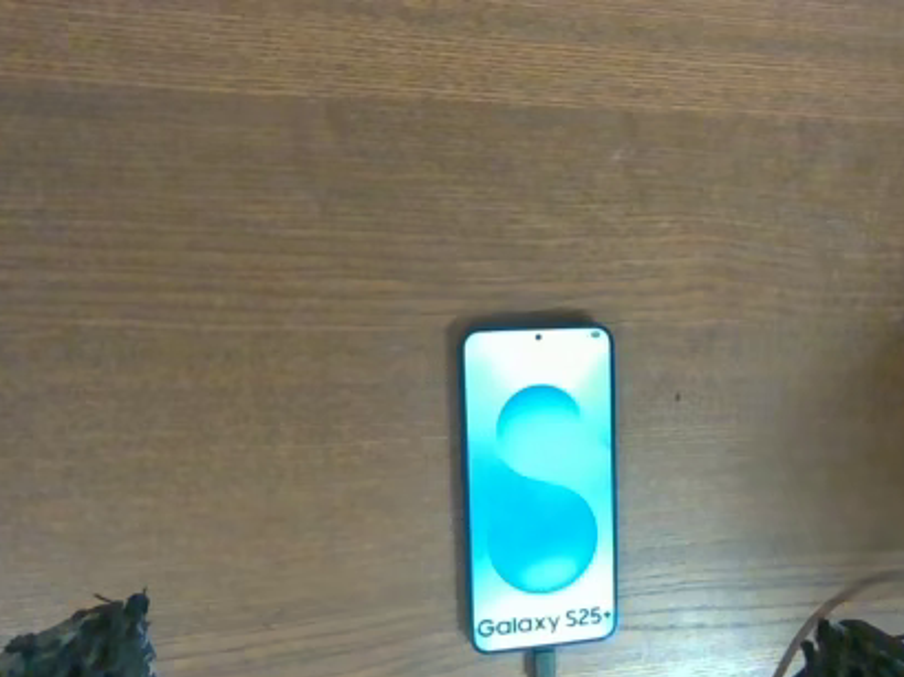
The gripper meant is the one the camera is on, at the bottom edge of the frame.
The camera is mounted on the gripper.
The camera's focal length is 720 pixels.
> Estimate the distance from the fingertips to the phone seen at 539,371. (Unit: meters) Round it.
0.25 meters away.
